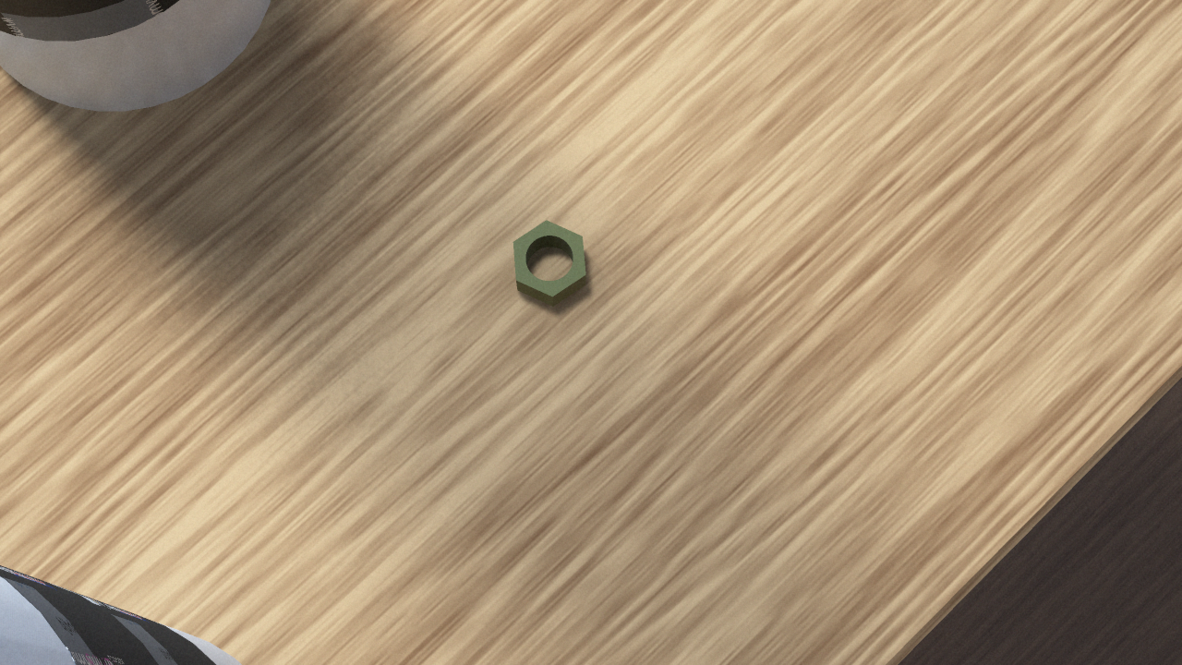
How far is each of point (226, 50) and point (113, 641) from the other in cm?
18.6

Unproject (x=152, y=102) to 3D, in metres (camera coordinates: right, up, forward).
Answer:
(-0.105, 0.055, 0.401)

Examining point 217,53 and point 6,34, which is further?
point 217,53

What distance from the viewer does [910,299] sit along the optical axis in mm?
391

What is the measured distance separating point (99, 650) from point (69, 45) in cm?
17.3

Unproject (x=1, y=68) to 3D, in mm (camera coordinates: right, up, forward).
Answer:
(-142, 64, 406)

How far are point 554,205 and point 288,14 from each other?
82mm

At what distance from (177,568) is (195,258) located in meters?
0.073

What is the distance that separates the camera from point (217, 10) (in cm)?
38.3

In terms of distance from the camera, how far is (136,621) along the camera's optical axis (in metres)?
0.296

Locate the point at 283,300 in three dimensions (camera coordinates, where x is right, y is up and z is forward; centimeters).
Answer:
(-7.1, 0.7, 39.1)

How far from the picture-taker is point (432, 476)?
14.97 inches

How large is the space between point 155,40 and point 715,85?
131 millimetres

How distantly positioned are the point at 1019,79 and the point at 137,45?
0.207 meters

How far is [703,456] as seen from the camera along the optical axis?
0.382 metres

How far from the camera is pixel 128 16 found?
1.181 feet

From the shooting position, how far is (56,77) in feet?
1.263

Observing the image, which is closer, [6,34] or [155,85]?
[6,34]

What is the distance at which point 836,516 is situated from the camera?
0.378 meters

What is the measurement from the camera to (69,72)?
1.249ft
